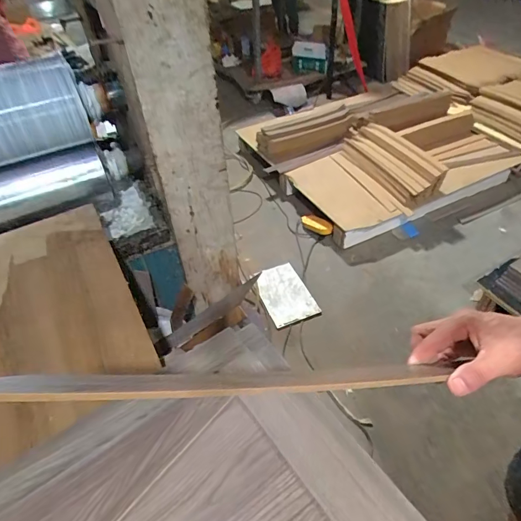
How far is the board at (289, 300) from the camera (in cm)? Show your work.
Edge pixels: (272, 267), (299, 322)
Actual size ≈ 25.9 cm
Size in pixels = √((299 − 272)² + (322 − 267)²) = 61 px
Focal length ≈ 380 px
Distance from the camera = focal length × actual size ÷ size in pixels = 380 × 25.9 ÷ 61 = 161.3 cm
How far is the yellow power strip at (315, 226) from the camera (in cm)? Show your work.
Edge pixels: (300, 217), (332, 231)
Actual size ≈ 17.0 cm
Size in pixels = √((332 − 300)² + (231 − 217)²) = 35 px
Distance from the camera = focal length × actual size ÷ size in pixels = 380 × 17.0 ÷ 35 = 184.6 cm
